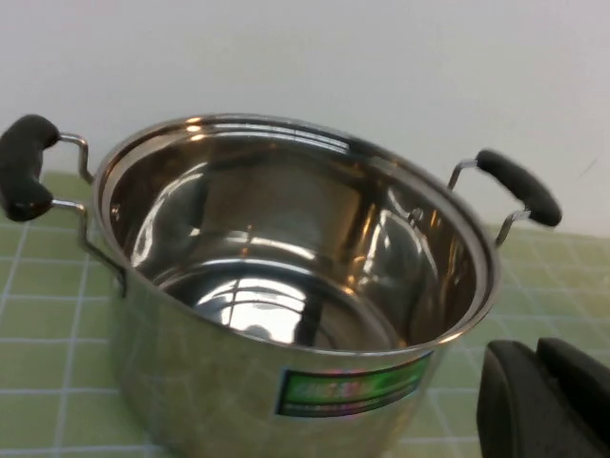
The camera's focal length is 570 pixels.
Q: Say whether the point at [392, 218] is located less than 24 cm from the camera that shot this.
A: no
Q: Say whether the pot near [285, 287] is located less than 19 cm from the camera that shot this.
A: no
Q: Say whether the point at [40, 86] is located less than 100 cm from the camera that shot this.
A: yes
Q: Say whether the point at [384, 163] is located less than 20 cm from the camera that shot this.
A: no
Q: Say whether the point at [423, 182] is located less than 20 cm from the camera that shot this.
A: no
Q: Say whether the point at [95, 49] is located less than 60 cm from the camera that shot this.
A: yes
